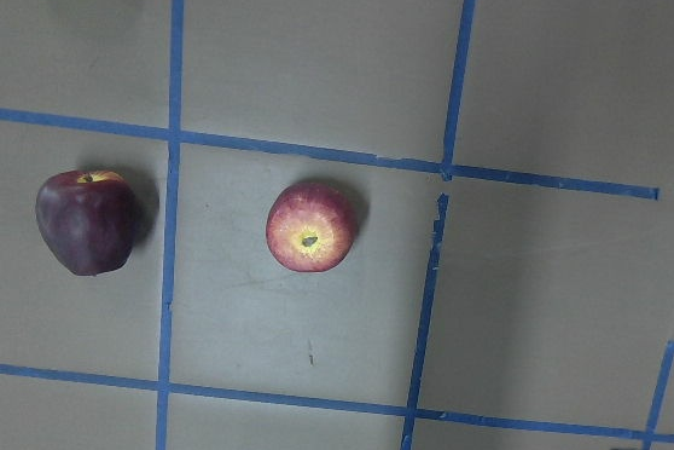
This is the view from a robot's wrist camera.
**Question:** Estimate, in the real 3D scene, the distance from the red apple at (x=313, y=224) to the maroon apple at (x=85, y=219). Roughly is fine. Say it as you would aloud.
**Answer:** one hundred seventy-eight millimetres

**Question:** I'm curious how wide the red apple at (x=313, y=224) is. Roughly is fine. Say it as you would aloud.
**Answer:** seventy millimetres

